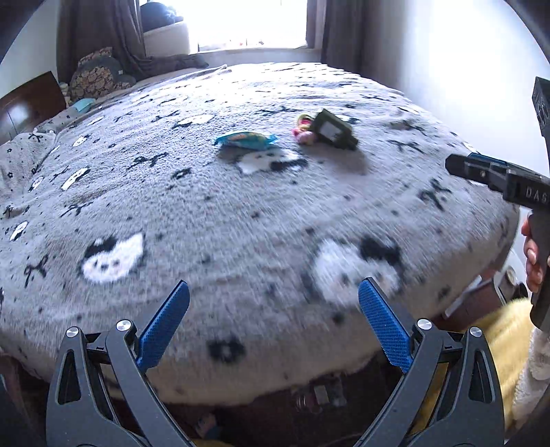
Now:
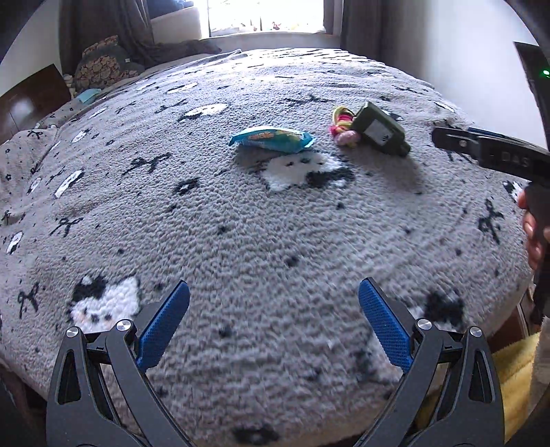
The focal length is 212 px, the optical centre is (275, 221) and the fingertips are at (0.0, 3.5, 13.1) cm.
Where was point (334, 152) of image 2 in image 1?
[294, 148]
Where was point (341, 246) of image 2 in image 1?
[292, 206]
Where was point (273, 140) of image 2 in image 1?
[246, 140]
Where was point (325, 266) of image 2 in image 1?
[278, 217]
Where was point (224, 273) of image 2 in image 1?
[208, 224]
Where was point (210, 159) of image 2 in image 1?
[199, 155]
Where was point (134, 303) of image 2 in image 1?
[140, 251]
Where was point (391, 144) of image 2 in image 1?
[341, 140]
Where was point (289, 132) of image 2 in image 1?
[259, 134]
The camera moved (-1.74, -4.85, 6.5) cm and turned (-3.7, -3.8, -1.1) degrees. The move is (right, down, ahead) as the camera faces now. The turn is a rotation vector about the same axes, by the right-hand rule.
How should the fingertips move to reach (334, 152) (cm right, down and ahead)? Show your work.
In image 1: (294, 148)
Lens distortion: too large to triangulate
Depth ≈ 23.3 cm
Right of the camera ≈ 6.9 cm
Down from the camera ≈ -8.0 cm
From the fingertips = (right, down, depth) − fingertips = (6.9, -8.0, 23.3) − (0.0, 3.5, 13.1) = (6.9, -11.5, 10.2) cm
Between the fingers? no
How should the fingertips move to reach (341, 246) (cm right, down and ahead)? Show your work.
In image 1: (292, 206)
Lens distortion: small
With the camera's turn undone = (292, 206) rotated by (3.7, 3.8, 1.1) degrees = (307, 192)
Disparity in y = 192 − 246 = -54 px
Pixels from centre = 192 − 221 = -29 px
Depth = (focal length × move down − pixels from centre × move ahead) / disparity = (212 × (-4.85) − (-29) × 6.5) / (-54) = (-1028.2 − (-188.5)) / (-54) = -839.7 / (-54) = 15.6 cm
Right of the camera ≈ 5.1 cm
Down from the camera ≈ 1.9 cm
From the fingertips = (right, down, depth) − fingertips = (5.1, 1.9, 15.6) − (0.0, 3.5, 13.1) = (5.1, -1.6, 2.5) cm
Between the fingers? no
